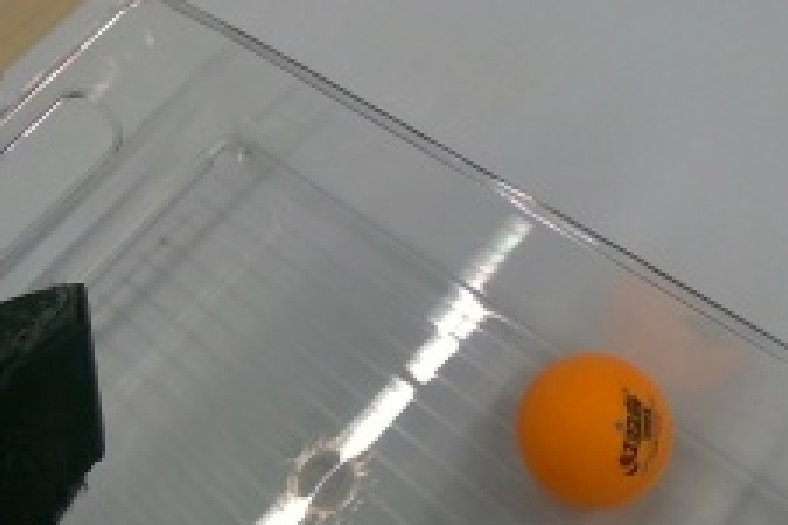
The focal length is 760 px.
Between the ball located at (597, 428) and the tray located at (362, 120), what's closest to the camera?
the ball

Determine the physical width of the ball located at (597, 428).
3.8 cm

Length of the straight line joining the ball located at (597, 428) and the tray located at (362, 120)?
15.9 cm

